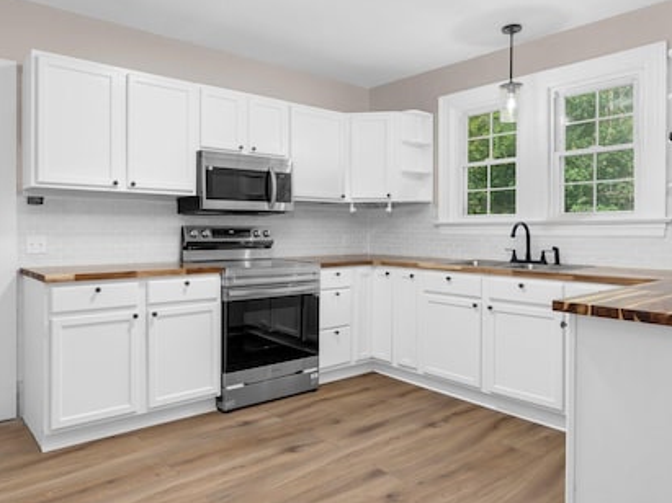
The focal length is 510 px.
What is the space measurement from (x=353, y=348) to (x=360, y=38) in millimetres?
2349

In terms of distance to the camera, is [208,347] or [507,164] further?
[507,164]

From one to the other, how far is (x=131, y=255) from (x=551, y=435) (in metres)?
2.84

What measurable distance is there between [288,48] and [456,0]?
133cm

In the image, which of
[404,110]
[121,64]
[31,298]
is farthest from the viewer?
[404,110]

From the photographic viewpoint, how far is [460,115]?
4.41 metres

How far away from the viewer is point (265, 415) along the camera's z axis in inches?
126

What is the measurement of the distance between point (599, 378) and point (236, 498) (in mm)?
1510

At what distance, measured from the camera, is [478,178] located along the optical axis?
4.36 metres

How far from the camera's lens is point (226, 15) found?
127 inches

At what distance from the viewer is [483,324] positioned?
346cm

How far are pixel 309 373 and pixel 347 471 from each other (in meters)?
1.20

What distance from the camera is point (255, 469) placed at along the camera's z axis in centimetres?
249

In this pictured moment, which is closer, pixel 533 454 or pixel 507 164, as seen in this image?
pixel 533 454

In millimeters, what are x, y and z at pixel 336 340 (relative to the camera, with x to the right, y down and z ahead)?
(-15, 664, 3894)

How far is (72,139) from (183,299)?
1157 mm

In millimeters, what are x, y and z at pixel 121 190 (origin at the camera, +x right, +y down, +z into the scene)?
(-1338, -383, 3040)

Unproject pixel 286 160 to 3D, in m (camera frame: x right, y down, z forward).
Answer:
(-0.39, -0.71, 3.89)

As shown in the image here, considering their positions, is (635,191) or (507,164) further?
(507,164)

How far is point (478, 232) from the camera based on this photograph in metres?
4.25

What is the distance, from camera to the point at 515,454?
281 centimetres

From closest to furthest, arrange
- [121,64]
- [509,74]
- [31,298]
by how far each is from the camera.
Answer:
[31,298]
[121,64]
[509,74]

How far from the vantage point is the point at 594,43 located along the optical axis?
141 inches
